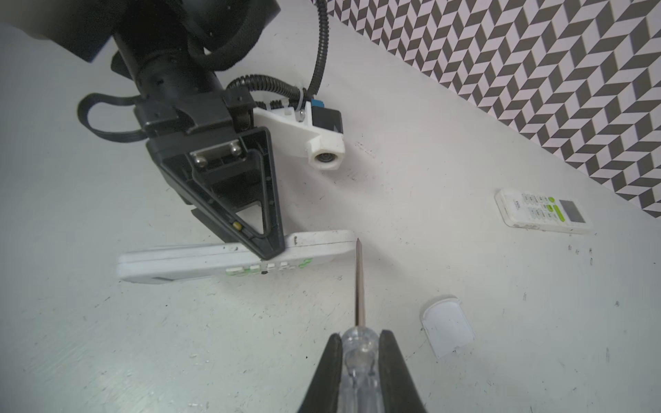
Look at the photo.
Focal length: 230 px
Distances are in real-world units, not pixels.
The Euclidean distance from the spot at (140, 394) to the spot at (238, 120) measures 20.1 centimetres.
The spot at (513, 363) lies at a distance from the spot at (311, 123) of about 29.0 centimetres.
The real-world distance between the spot at (251, 258) and the spot at (168, 166) is approximately 6.7 centimetres.
Of the spot at (168, 166) and the spot at (238, 120), the one sitting further away is the spot at (238, 120).
